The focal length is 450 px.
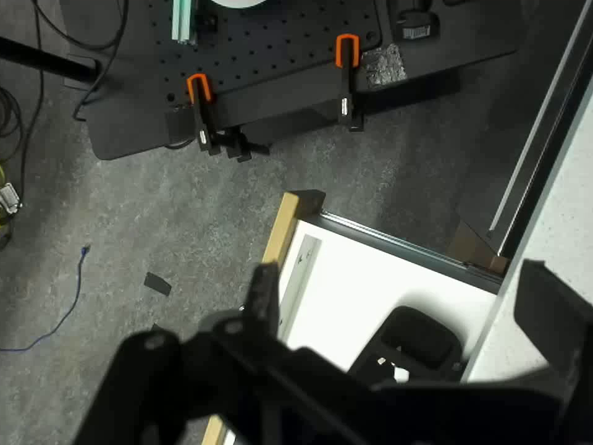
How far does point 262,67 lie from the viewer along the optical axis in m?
0.587

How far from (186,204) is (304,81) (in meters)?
0.967

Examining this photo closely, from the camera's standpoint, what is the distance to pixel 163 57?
24.75 inches

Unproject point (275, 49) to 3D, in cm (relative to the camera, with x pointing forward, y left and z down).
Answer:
(57.9, 2.6, -22.1)

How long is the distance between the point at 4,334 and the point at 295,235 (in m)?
1.664

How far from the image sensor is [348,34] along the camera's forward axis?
54.7cm

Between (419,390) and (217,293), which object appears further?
(217,293)

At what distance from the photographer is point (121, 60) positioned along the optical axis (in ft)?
2.138

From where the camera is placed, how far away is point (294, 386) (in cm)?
8.7

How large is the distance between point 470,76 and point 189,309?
1.100 meters

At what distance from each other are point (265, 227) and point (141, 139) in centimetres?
75.9

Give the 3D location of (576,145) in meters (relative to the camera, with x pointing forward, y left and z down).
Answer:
(0.392, -0.246, -0.068)

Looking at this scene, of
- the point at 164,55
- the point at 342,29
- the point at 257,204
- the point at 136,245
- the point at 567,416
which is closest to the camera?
the point at 567,416

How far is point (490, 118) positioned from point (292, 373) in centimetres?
113.8

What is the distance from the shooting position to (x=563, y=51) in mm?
546

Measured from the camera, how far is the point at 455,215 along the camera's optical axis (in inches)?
49.11

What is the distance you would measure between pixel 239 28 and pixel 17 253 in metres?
1.486

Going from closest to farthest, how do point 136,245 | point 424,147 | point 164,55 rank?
point 164,55
point 424,147
point 136,245

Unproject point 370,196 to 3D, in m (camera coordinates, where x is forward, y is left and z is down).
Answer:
(1.300, -0.215, -0.076)

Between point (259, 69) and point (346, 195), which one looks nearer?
point (259, 69)

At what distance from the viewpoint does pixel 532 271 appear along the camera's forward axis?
0.488 ft

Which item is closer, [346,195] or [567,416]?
[567,416]

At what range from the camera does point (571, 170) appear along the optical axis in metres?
0.395
